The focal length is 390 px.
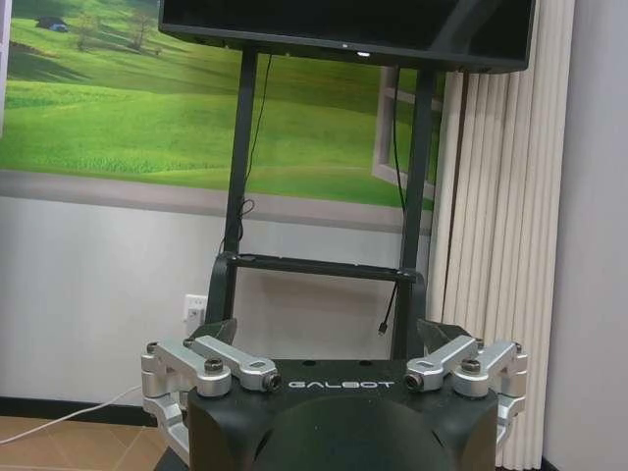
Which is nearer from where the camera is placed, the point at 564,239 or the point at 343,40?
the point at 343,40

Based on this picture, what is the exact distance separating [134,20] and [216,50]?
266 millimetres

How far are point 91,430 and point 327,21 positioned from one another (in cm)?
134.9

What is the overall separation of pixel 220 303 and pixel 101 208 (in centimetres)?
54.2

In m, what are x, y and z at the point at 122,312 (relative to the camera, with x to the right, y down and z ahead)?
(-0.581, 0.230, 1.206)

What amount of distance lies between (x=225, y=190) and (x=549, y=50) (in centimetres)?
104.8

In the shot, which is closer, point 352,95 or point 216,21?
point 216,21

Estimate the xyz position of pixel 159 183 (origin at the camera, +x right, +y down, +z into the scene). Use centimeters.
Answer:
(-45.9, -17.4, 119.5)

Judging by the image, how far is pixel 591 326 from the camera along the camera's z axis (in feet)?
3.38

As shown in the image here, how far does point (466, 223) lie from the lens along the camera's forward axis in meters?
1.10

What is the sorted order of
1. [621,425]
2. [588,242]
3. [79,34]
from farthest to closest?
[79,34] > [588,242] > [621,425]

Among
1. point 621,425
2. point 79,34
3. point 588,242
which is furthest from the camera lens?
point 79,34

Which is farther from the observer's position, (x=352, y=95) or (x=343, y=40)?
(x=352, y=95)

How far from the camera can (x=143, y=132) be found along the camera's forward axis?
1.19 metres

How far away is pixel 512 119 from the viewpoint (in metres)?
1.11

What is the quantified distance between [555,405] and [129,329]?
4.343ft

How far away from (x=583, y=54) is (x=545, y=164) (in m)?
0.34

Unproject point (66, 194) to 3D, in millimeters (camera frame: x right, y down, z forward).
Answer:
(-744, -139, 1183)

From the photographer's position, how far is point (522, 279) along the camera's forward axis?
111.0cm

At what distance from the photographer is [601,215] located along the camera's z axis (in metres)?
1.01

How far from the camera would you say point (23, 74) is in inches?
45.84

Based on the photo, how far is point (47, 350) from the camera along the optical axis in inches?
47.32

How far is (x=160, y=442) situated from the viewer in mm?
1134
